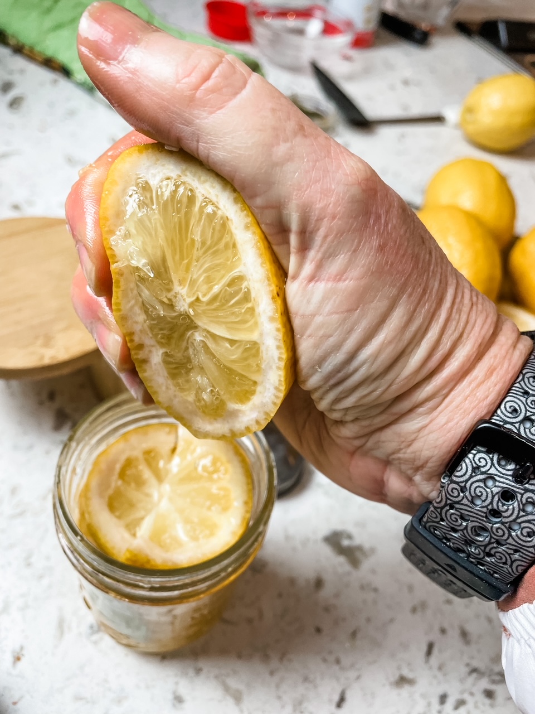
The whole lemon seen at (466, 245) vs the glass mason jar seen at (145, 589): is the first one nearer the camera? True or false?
false
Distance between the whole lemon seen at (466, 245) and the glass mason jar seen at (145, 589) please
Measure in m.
~0.218 m
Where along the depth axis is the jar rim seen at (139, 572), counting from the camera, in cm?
~31.6 cm
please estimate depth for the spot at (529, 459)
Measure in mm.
~297 mm
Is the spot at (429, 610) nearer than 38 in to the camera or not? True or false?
true
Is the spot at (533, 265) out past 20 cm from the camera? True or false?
true
